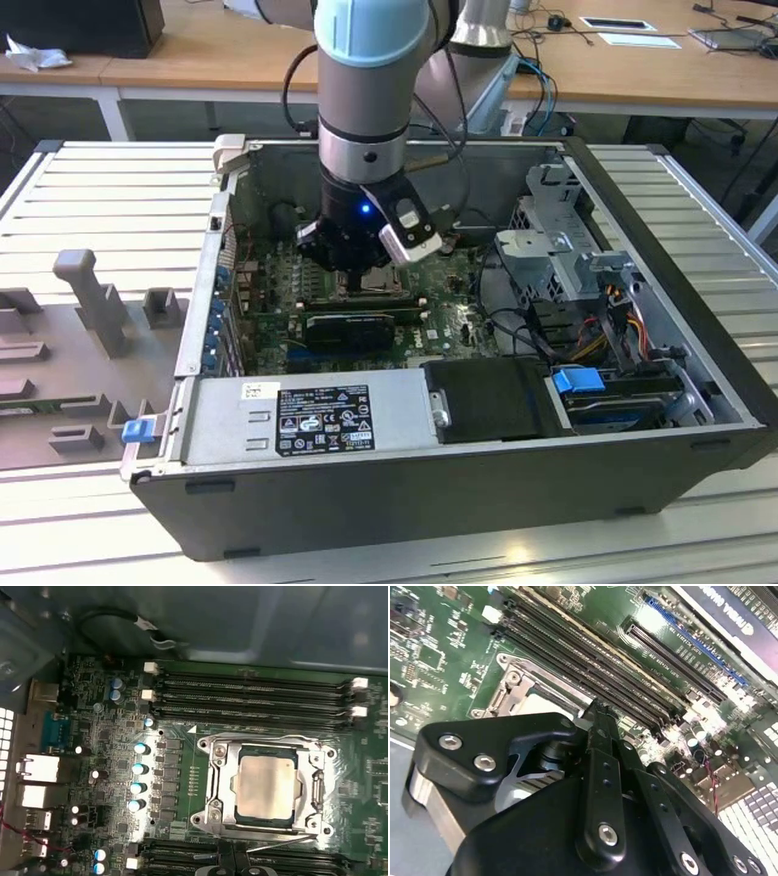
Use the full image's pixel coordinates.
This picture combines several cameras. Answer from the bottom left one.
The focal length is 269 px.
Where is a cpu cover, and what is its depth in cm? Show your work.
Position in the image: (221, 781)
Opposite edges: (207, 784), (332, 790)
Apparent size = √((332 - 207)² + (790 - 784)²) = 125 px
Real size ≈ 9.1 cm
Distance from the camera = focal length · real size / apparent size = 269 · 9.1 / 125 = 19.6 cm
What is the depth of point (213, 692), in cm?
20.0
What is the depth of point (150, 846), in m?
0.187
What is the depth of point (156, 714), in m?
0.188
